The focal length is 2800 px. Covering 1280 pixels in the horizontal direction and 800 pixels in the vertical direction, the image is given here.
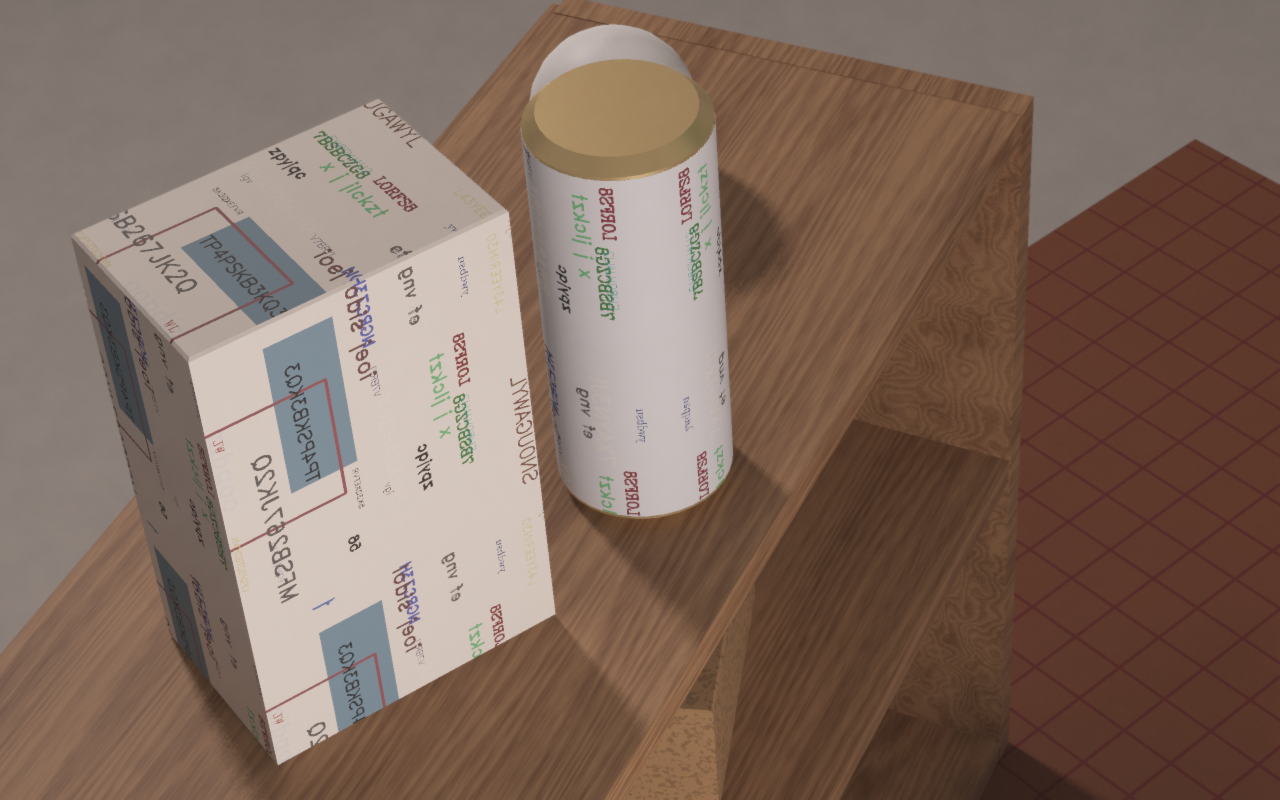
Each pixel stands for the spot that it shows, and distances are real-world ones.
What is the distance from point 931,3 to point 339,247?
2.216m

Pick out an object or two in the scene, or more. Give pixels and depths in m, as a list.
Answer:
- can (631, 285): 0.768 m

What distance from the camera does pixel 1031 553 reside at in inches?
50.65

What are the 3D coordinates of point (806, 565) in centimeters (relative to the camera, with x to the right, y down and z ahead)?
(6.2, 6.2, 104.4)

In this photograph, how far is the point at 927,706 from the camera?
1.194 metres

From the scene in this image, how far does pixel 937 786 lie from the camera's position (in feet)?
3.847

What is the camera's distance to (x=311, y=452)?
2.335ft

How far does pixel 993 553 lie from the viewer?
1116 millimetres

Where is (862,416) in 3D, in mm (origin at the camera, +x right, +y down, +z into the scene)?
(87, 6, 1100)

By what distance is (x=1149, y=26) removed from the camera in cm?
280.0

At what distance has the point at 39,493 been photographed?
2385 mm

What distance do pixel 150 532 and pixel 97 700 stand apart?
54 mm

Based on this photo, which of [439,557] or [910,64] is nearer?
[439,557]

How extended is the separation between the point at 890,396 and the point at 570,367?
31.1cm

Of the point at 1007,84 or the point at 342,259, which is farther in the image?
the point at 1007,84

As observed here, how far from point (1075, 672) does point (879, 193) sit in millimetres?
361

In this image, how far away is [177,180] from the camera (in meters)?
2.706
